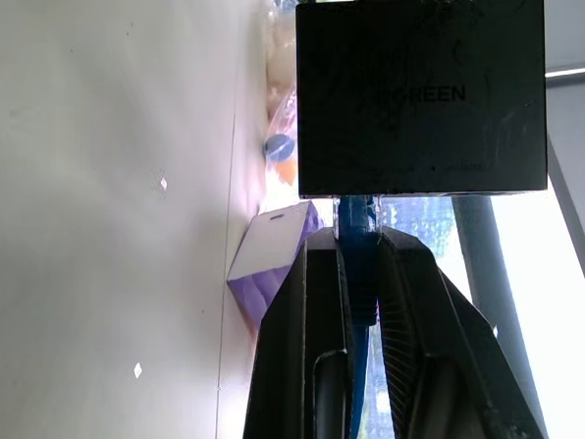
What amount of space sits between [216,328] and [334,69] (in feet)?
0.724

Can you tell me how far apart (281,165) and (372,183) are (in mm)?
377

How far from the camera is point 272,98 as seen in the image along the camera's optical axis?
1.581ft

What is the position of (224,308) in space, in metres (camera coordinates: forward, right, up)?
(0.281, -0.050, -0.065)

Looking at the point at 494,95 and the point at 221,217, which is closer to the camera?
the point at 494,95

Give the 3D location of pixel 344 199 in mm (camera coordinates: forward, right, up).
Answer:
(86, 11, 4)

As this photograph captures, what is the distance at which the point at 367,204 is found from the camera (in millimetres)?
85

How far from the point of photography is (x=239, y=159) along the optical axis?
0.351m

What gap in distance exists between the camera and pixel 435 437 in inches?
2.45

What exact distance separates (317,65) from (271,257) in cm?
23.0

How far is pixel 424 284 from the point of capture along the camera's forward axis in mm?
70

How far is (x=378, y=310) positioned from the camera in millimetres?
84

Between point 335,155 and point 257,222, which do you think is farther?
point 257,222

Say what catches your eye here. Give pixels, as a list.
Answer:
- blue Ethernet cable (355, 266)

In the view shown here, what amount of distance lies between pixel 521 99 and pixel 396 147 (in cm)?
2.7

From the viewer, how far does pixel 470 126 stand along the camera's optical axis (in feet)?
0.254

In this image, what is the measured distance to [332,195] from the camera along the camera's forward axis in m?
0.082
